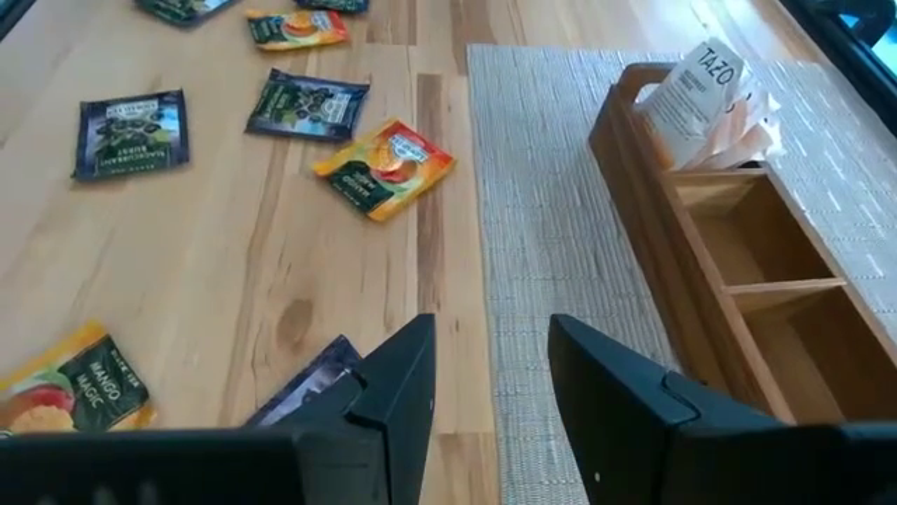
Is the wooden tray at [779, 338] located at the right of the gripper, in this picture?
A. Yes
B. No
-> A
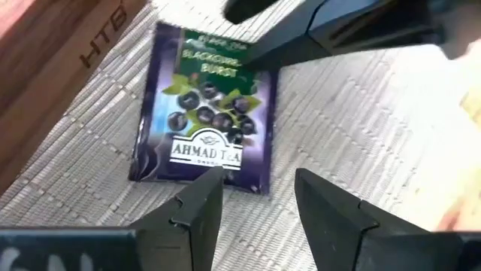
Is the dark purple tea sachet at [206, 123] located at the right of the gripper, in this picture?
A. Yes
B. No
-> B
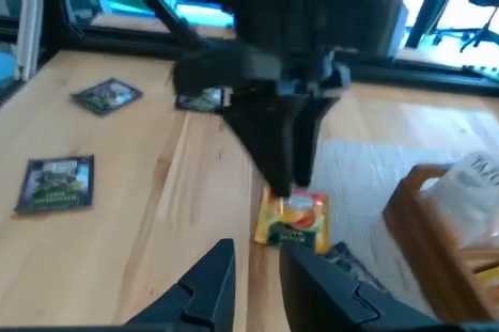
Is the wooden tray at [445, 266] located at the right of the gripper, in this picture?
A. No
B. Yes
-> B
